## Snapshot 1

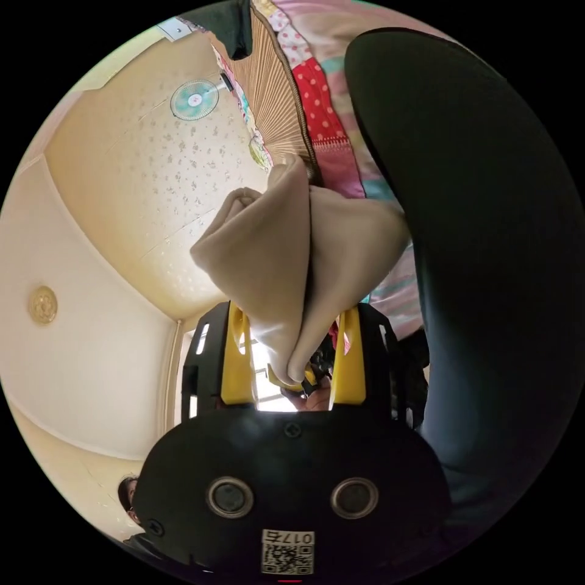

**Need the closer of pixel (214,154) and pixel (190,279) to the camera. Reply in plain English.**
That would be pixel (214,154).

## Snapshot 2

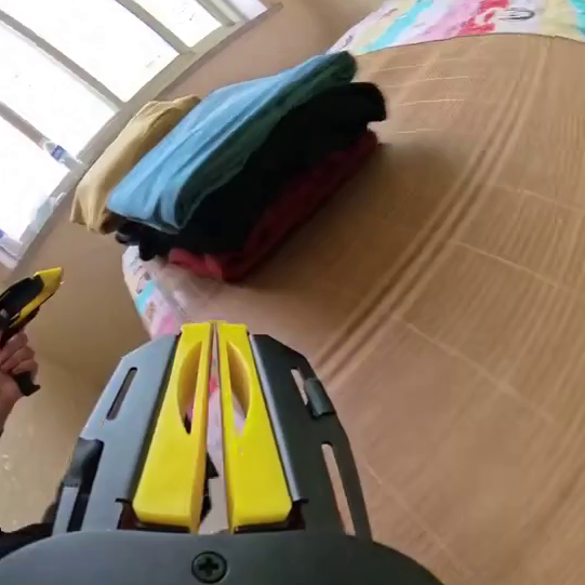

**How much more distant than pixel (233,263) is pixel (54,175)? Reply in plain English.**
by 2.4 ft

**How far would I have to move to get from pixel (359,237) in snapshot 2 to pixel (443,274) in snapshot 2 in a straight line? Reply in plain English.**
Somewhere around 0.4 ft.

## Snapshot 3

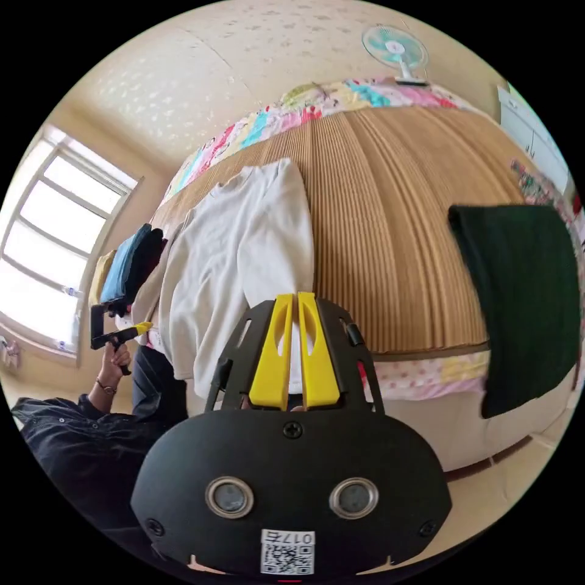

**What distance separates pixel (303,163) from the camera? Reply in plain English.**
Depth: 1.3 ft.

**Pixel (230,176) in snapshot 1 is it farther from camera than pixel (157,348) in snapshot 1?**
No

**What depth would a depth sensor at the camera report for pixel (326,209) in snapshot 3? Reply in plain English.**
1.0 ft or so.

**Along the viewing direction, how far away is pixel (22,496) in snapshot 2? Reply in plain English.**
The depth is 1.8 ft.

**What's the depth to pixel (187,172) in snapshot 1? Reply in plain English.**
Close to 4.0 ft.

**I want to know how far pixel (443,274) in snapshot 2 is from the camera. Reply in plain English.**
I'd say 0.9 ft.

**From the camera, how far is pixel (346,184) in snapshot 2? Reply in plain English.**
That's 1.4 ft.

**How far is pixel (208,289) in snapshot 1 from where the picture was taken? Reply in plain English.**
8.1 ft from the camera.

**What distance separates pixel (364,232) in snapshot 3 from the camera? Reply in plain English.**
0.9 ft.

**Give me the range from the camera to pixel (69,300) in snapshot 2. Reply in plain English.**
That's 4.1 ft.

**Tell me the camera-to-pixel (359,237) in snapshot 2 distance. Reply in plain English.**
It's about 1.1 ft away.

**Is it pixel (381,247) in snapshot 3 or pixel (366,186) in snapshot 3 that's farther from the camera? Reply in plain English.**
Pixel (366,186) in snapshot 3 sits farther back.

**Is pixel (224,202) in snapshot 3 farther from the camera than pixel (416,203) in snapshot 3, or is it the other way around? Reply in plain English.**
Pixel (224,202) in snapshot 3.

